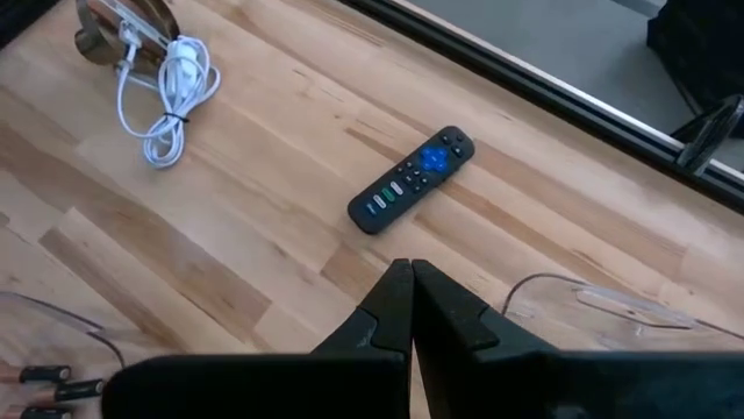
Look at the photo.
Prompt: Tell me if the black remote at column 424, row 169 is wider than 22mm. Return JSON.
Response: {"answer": true}

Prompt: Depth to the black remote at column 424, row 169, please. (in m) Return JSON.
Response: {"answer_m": 0.363}

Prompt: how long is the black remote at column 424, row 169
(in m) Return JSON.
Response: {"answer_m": 0.138}

